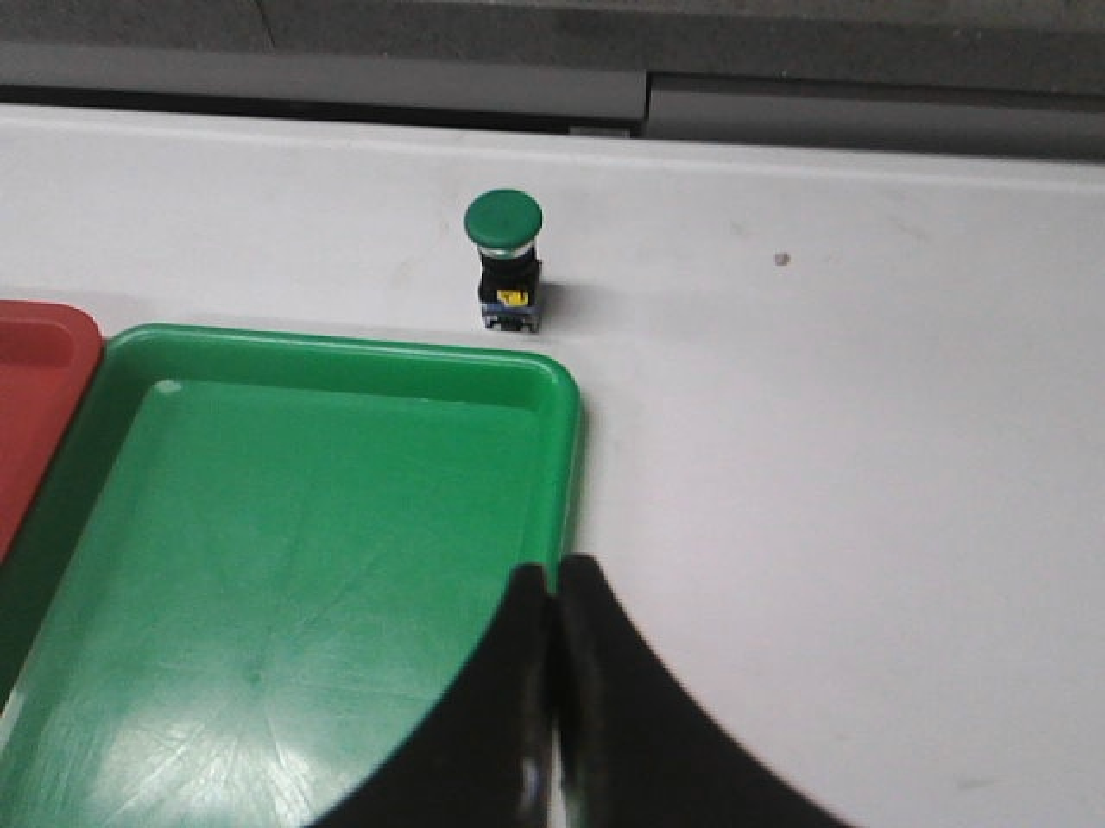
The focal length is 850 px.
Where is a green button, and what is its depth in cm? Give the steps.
Position in the image: (505, 216)
Endpoints: (465, 219), (541, 219)
Apparent size = 541 - 465 = 76 px
Actual size ≈ 3.6 cm
Depth = focal length × actual size / apparent size = 850 × 3.6 / 76 = 40.3 cm
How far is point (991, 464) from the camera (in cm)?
41.4
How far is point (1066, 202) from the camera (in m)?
0.50
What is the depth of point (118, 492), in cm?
42.1
